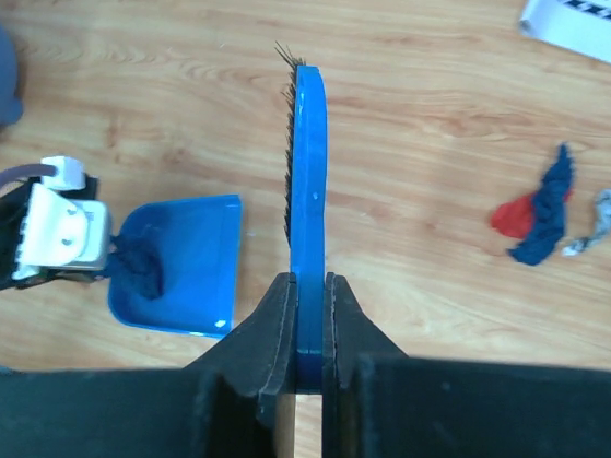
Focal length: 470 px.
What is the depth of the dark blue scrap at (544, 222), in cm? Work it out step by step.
Real span ≈ 9.5 cm
Edge pixels: (526, 264), (572, 162)
Apparent span = √((572 − 526)² + (264 − 162)²) = 112 px
Depth = focal length × real span / apparent span = 470 × 9.5 / 112 = 39.9 cm
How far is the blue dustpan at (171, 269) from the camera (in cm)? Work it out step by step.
Real span ≈ 12.4 cm
Edge pixels: (167, 330), (177, 200)
Apparent span = √((177 − 167)² + (330 − 200)²) = 130 px
Depth = focal length × real span / apparent span = 470 × 12.4 / 130 = 44.8 cm
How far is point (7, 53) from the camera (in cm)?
53.6
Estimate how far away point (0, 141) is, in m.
0.57
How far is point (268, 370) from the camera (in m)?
0.07
